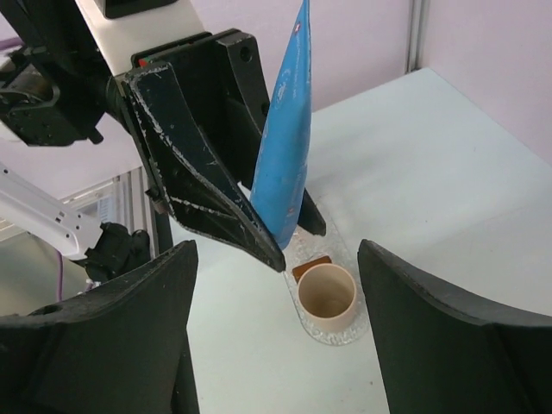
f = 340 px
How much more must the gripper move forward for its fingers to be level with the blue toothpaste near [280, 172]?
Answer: Close to 18 mm.
